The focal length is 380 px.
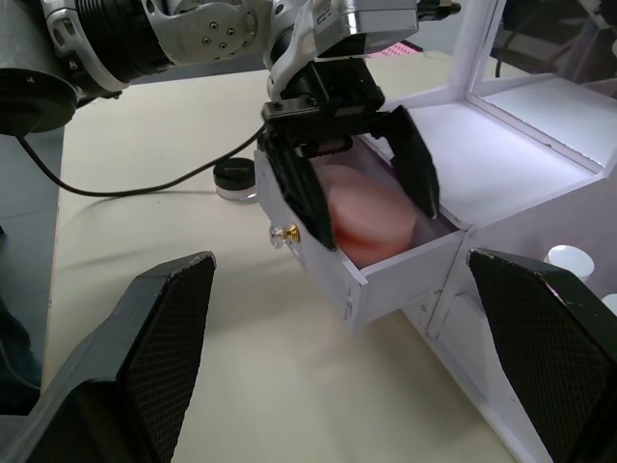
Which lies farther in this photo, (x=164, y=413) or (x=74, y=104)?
(x=74, y=104)

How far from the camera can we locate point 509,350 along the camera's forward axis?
84mm

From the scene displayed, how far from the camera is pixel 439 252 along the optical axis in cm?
21.0

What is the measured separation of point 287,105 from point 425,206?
0.10 meters

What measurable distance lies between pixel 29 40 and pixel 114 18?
4.7 centimetres

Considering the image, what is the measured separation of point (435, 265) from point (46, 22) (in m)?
0.26

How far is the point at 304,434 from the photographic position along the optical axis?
24.2 centimetres

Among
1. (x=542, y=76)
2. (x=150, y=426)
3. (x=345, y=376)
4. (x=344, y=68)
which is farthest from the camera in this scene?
(x=542, y=76)

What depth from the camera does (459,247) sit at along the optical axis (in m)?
0.22

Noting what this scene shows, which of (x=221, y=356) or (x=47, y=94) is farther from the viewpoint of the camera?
(x=221, y=356)

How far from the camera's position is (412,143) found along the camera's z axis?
9.01 inches

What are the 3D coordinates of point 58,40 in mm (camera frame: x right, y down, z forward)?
(-145, -109, 218)

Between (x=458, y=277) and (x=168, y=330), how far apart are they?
0.20 meters

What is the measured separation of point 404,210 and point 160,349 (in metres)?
0.18

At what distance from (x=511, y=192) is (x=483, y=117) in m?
0.12

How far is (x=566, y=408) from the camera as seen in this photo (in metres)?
0.07

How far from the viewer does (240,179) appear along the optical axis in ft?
1.37

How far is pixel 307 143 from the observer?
9.10 inches

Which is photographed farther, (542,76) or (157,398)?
(542,76)

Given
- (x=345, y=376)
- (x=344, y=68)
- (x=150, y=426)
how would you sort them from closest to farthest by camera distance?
1. (x=150, y=426)
2. (x=344, y=68)
3. (x=345, y=376)

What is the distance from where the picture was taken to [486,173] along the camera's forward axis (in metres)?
0.26

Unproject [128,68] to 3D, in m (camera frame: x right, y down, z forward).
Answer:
(-0.112, -0.099, 0.234)

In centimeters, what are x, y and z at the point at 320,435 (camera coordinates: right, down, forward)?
(0.8, 13.3, 24.2)
